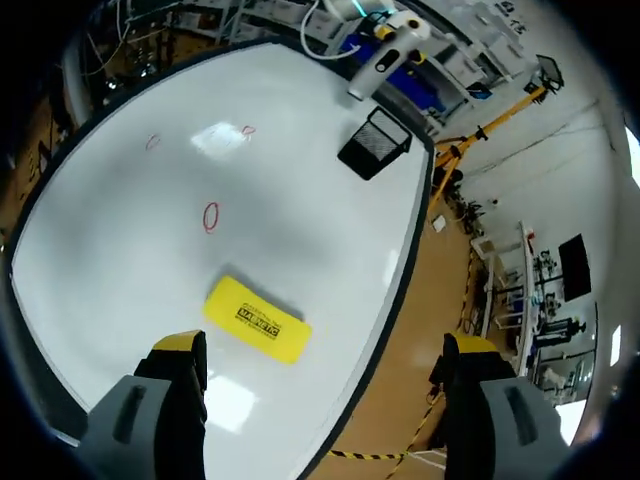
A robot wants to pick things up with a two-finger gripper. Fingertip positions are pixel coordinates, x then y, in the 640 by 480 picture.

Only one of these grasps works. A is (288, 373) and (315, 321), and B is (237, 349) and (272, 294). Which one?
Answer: B

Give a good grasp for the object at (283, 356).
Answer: [[240, 349], [271, 295]]

